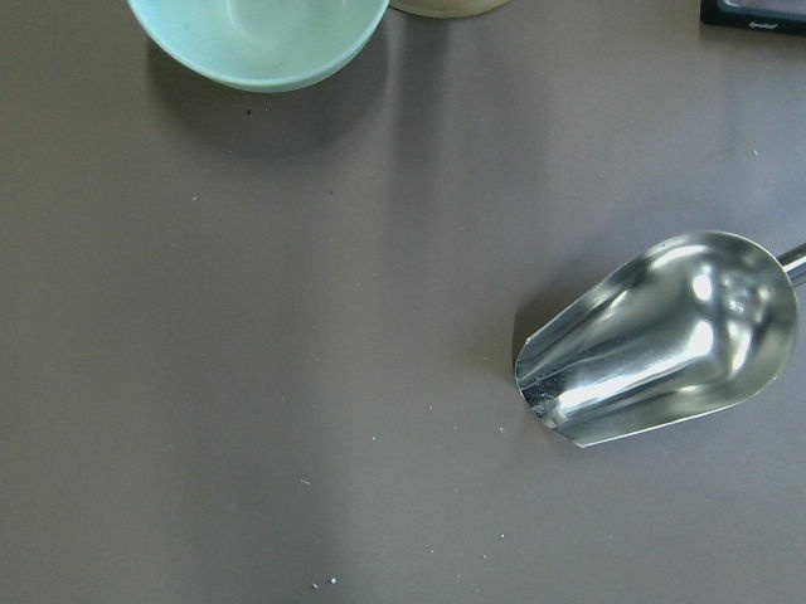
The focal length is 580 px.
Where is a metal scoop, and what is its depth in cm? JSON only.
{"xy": [689, 327], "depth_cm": 33.1}
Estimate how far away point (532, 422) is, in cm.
34.5
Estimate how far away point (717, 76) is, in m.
0.348
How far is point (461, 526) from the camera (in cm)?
34.4
